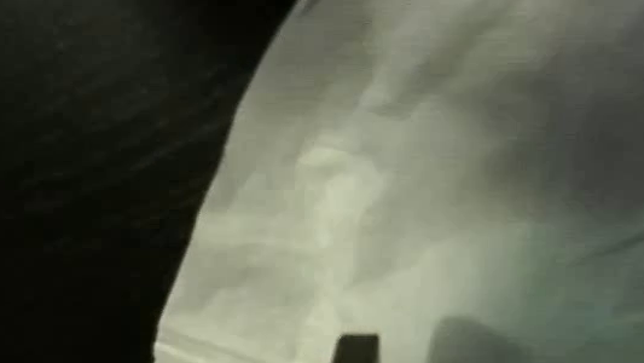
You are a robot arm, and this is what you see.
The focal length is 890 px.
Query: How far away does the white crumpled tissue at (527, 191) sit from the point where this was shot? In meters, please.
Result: 0.170 meters
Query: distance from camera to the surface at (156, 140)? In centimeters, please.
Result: 19.7 centimeters
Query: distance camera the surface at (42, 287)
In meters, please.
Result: 0.212 meters
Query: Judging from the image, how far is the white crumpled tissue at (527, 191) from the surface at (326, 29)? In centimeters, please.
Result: 5.0 centimeters
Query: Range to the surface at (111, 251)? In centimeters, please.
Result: 20.6 centimeters
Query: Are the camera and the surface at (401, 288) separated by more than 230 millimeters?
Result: no
